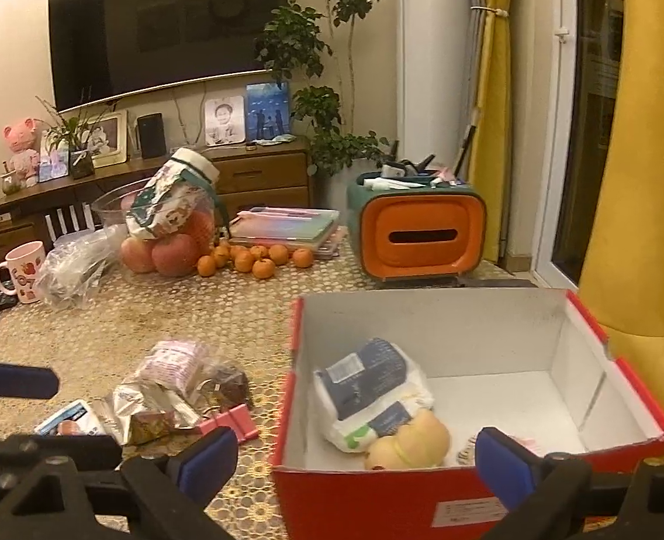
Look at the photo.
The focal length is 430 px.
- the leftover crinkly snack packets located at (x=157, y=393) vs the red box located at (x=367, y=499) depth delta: 17.7 centimeters
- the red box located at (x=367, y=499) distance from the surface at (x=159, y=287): 57.2 centimeters
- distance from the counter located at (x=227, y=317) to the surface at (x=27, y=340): 35.0 centimeters
